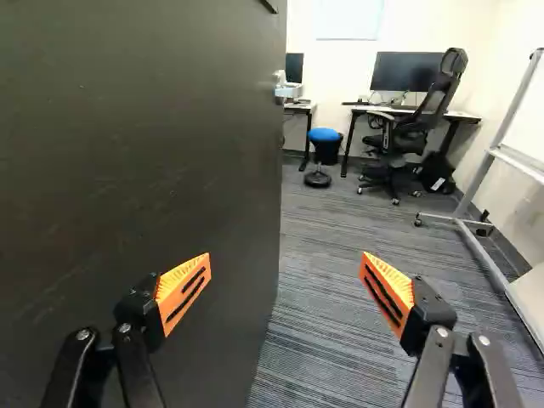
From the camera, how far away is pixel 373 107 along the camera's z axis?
2304 millimetres

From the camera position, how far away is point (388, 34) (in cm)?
214.8

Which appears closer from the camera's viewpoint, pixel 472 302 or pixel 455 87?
pixel 472 302

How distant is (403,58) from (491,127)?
42.01 inches

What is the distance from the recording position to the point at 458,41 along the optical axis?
6.642 ft

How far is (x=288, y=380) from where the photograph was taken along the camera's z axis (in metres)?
0.824

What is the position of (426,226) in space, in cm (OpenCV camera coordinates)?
(124.6, 11.6, 171.4)

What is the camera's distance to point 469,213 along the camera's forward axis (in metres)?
1.852

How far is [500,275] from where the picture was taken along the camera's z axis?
1.145 meters

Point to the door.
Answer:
[144,171]

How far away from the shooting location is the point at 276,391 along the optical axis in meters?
0.792

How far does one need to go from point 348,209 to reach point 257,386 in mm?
1526

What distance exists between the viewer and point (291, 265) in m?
1.333

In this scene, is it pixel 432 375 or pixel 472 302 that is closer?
pixel 432 375

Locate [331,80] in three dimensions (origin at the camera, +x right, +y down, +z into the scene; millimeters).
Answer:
(636, -1640, 2496)

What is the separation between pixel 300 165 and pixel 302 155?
1.128 feet

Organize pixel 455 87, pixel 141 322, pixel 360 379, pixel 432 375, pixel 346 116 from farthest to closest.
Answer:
1. pixel 346 116
2. pixel 455 87
3. pixel 360 379
4. pixel 141 322
5. pixel 432 375

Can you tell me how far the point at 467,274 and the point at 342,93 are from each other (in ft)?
7.617
